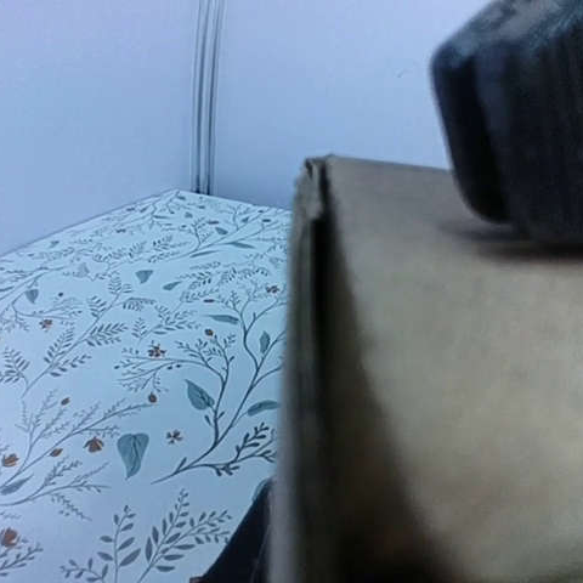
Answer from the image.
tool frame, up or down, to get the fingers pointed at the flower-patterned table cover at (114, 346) You'd move down.
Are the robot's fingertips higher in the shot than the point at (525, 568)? Yes.
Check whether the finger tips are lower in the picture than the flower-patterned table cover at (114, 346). Yes.
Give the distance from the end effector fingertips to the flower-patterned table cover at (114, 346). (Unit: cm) 25.6 centimetres from the fingertips.
